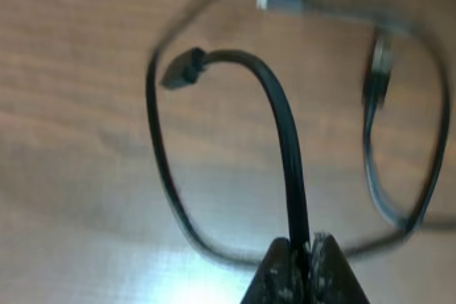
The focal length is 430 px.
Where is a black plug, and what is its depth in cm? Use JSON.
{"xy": [187, 66], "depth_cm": 24.9}
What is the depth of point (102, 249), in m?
0.25
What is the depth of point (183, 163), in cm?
24.9
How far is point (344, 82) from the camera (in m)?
0.25
